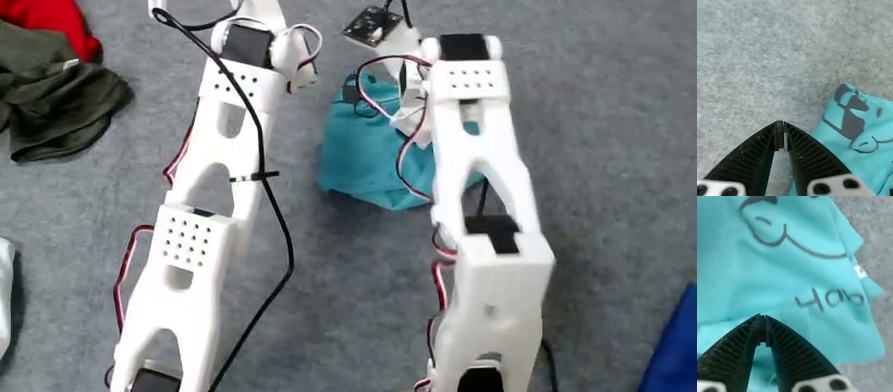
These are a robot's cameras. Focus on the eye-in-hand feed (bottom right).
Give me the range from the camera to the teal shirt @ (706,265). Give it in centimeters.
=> It's about 13.5 cm away.
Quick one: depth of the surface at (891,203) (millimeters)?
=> 164 mm, roughly.
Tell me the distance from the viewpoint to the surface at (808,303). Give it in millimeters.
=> It's about 149 mm away.
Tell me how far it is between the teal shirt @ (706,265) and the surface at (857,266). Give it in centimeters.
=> About 12.1 cm, straight-line.
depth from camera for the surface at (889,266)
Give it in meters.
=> I'd estimate 0.181 m.
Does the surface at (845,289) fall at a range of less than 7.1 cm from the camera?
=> no
